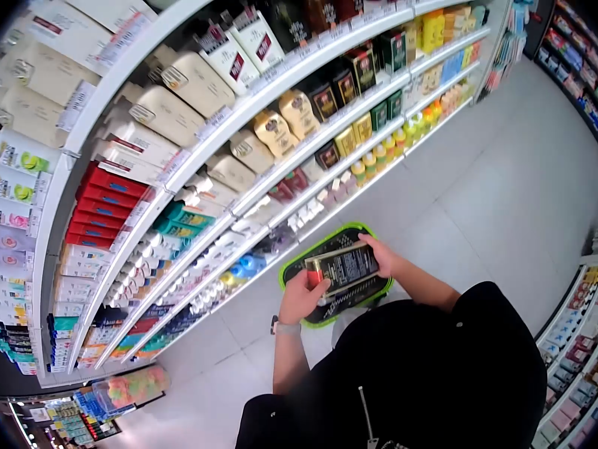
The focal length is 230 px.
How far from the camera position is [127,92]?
291 mm

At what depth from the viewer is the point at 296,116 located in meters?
0.64

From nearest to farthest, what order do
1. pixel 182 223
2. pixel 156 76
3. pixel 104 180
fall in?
pixel 156 76 < pixel 104 180 < pixel 182 223

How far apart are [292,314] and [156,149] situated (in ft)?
1.53

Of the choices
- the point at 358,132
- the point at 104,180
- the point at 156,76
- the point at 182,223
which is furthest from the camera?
the point at 358,132

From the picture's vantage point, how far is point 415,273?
0.47 meters

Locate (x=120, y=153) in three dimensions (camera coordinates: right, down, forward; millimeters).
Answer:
(-375, -150, 357)

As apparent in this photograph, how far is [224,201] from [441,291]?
0.68 m

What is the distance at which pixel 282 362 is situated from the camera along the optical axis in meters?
0.43

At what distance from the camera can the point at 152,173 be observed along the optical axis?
466 millimetres

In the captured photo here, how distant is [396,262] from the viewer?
1.699ft

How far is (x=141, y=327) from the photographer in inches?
42.91

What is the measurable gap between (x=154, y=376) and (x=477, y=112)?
3354mm

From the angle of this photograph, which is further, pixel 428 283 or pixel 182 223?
pixel 182 223

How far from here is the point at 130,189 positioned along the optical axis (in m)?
0.45

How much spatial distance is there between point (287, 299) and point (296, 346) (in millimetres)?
110

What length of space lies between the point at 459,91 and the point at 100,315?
233.7 cm

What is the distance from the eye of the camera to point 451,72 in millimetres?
848

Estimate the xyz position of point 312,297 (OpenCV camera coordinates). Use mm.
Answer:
(28, 148, 450)

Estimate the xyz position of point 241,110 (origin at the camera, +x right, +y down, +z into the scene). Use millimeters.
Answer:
(-136, -269, 482)

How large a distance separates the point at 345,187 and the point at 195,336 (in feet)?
5.10
